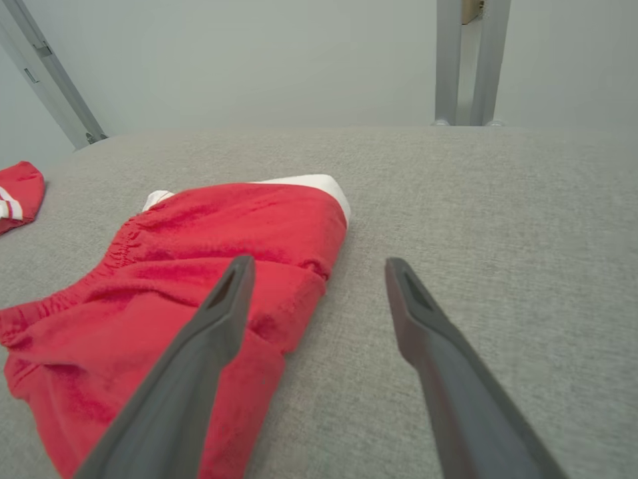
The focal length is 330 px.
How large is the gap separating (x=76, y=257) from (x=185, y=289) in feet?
0.600

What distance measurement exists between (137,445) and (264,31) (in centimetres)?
69.3

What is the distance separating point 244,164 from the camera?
1.052 feet

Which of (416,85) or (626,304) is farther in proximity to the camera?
(416,85)

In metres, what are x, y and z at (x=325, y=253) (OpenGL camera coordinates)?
(0.003, -0.007, -0.168)

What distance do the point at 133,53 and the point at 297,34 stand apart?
1.410 feet

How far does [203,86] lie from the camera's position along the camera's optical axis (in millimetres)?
729

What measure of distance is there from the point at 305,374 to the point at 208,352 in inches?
3.48

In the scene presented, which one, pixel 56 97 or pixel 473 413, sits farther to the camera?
pixel 56 97

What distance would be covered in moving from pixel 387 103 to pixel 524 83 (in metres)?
0.216

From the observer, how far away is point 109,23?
70.5 centimetres

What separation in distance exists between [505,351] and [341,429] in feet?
0.254

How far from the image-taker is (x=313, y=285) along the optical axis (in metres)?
0.156

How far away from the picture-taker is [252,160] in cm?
32.5

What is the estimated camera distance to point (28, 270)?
0.265 meters

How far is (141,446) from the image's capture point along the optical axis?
0.179 ft

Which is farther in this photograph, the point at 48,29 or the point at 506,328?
the point at 48,29

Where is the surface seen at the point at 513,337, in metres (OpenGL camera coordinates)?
(0.085, -0.043, -0.146)

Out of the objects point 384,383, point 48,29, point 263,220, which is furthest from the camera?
point 48,29

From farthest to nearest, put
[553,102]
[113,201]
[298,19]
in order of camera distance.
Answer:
[298,19] → [553,102] → [113,201]

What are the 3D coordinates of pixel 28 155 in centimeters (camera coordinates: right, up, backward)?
(-75.1, 21.6, -80.1)

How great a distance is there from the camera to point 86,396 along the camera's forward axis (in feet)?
0.416

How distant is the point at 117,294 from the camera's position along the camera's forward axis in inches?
6.18
